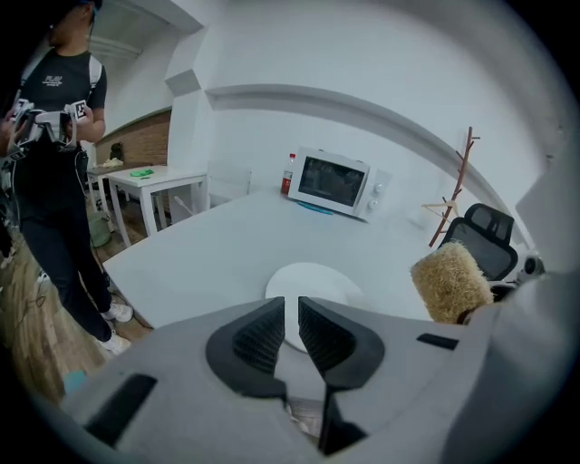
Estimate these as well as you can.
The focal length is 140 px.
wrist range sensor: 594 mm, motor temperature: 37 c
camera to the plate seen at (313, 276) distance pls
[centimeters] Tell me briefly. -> I'd estimate 22.7cm.
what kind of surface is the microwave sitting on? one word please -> table
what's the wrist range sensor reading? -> 594 mm
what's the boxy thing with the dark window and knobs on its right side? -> it's a microwave.
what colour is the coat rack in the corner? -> the coat rack is a reddish brown.
